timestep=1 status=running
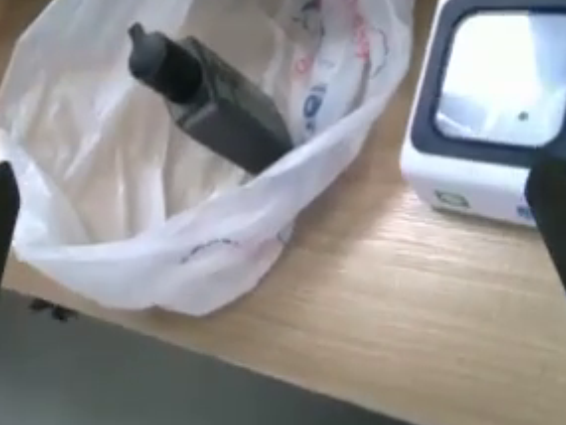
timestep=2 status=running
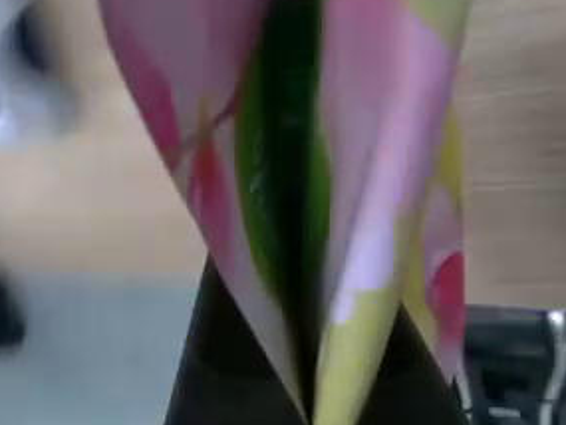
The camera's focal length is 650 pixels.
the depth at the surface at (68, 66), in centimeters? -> ~39.7 cm
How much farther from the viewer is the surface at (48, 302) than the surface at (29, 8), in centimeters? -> ~149.0 cm
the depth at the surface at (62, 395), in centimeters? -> ~201.8 cm
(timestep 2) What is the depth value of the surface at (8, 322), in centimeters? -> ~196.5 cm
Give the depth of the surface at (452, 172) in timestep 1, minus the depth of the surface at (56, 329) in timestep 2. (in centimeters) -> -158.1 cm
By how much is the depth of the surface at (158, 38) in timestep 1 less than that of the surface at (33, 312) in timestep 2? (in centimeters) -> 158.4 cm
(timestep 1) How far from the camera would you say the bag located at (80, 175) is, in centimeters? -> ~47.2 cm
